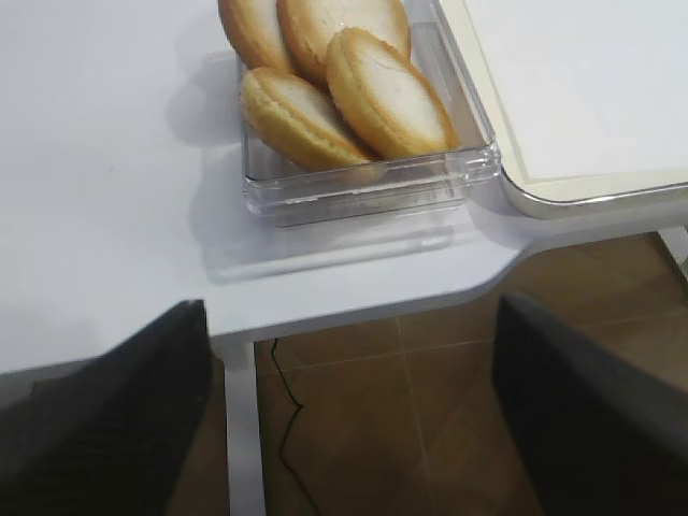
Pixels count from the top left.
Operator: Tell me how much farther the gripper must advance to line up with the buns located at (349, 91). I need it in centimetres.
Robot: 18.5
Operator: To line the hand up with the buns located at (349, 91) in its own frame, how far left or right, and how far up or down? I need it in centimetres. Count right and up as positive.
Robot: [0.3, 3.8]
